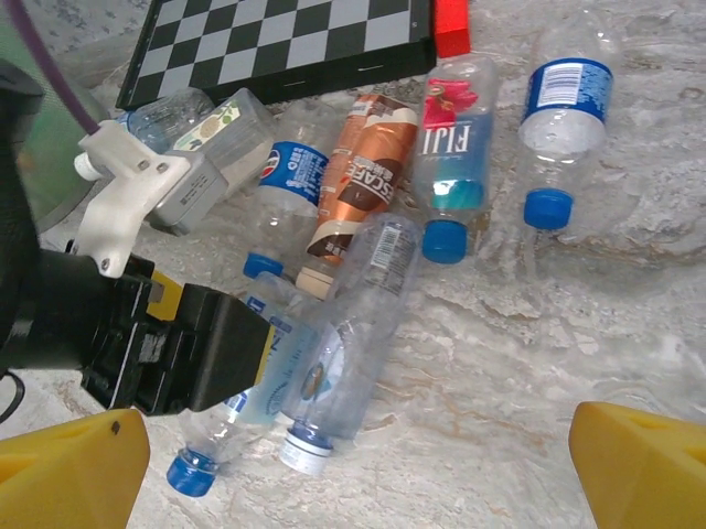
- From which side should air be blown at the blue-capped bottle at (577,52) to move it toward the photo's middle, left or right?
- right
- From the camera's view, does the blue-labelled bottle at (452,154) add to the count of things on the gripper's left side?
- no
- To set a cup at the far left of the pair in the image, next to which object should it go, the blue-labelled bottle at (452,154) or the blue-capped bottle at (577,52)?
- the blue-labelled bottle
